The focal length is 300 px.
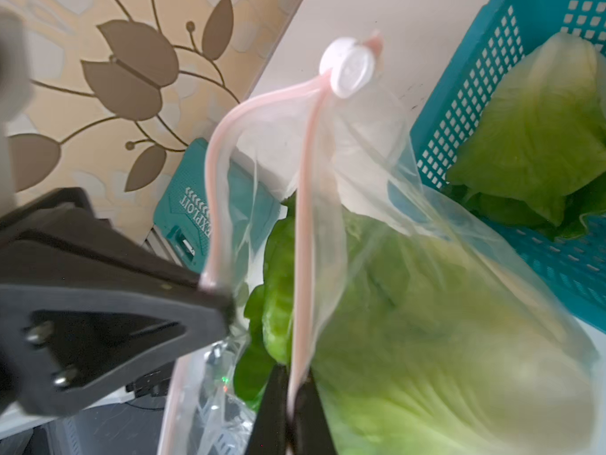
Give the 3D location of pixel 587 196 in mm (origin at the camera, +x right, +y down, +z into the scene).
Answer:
(217, -23, 243)

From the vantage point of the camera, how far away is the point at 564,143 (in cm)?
24.3

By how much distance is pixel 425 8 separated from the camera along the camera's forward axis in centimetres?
42.2

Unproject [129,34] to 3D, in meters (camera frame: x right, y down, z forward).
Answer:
(-0.286, -0.296, 0.457)

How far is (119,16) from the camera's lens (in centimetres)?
43.6

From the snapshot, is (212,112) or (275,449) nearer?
(275,449)

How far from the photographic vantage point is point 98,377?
12.0 centimetres

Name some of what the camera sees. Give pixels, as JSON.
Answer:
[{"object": "slider", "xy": [349, 65]}]

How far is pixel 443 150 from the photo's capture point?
32.6 cm

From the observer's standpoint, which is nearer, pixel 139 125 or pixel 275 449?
pixel 275 449

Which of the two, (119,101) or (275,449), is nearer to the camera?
(275,449)

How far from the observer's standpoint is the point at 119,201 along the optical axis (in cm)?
59.6

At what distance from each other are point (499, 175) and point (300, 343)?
243mm

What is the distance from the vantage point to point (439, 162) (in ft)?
1.09

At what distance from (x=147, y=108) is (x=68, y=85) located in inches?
4.88

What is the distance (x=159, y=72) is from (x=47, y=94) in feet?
0.58

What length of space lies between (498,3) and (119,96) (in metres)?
0.55

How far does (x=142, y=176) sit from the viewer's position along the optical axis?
59.8cm
